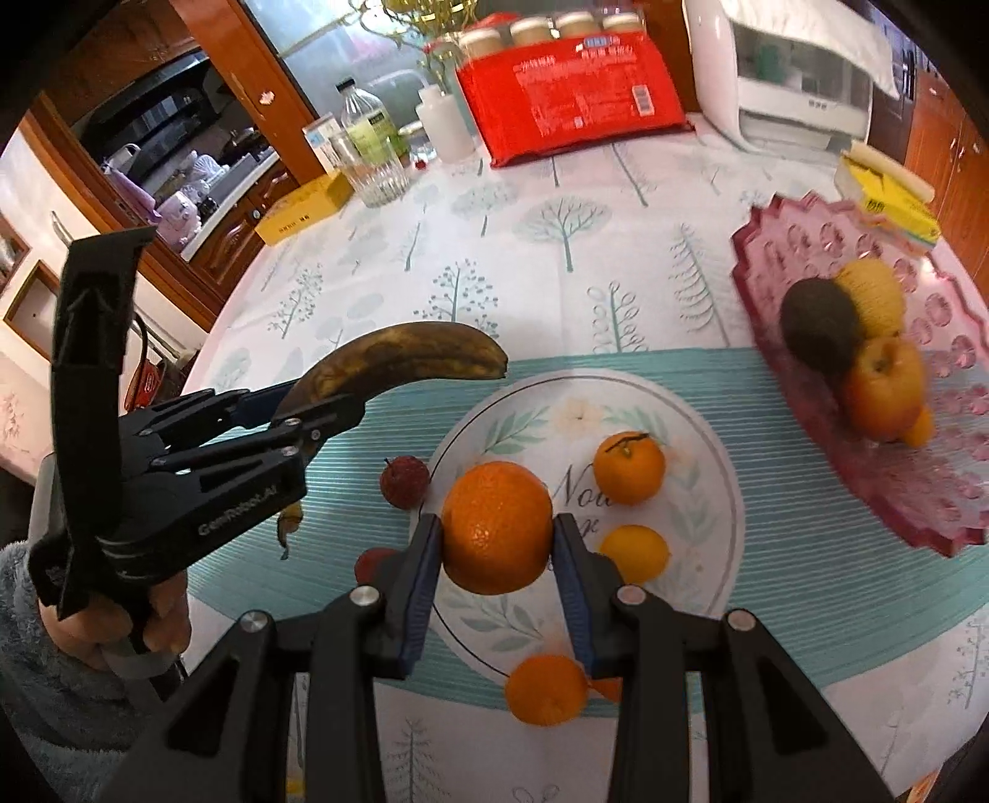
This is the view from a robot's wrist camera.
To put the small orange at pixel column 630, row 464 where the small dark red fruit at pixel column 403, row 483 is, should it go right or left in the photo?
Answer:
Left.
The yellow fruit at pixel column 640, row 553: which way does the small dark red fruit at pixel column 403, row 483 have to move to get there, right or left?
Answer:
Right.
Is the small dark red fruit at pixel column 403, row 483 skinnier than 6.6 cm? (Y/N)
Answer:
Y.
